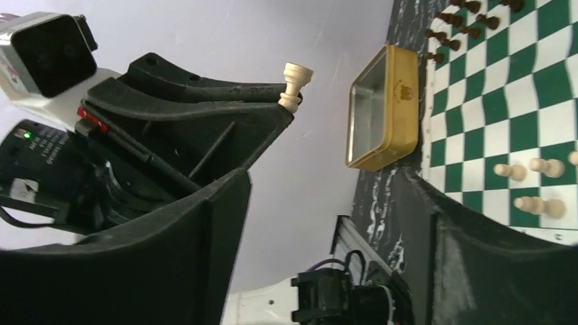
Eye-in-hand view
How far are the pincers' tips from the board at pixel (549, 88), in inches? Roughly is fine. Reply in plain English. Answer: The distance separating the board from the fingertips is 11 inches.
Sideways adjustment for the tan pawn at pixel (549, 166), in inches? Roughly is fine. Reply in plain English. Answer: The left/right displacement of the tan pawn at pixel (549, 166) relative to the tool tip is 7 inches right.
how far do the fingers have to go forward to get to the tan pawn at pixel (549, 166)
(Unit: inches) Roughly is fine. Reply in plain English. Answer: Measured along the approach axis, the fingertips are short of the tan pawn at pixel (549, 166) by 3 inches.
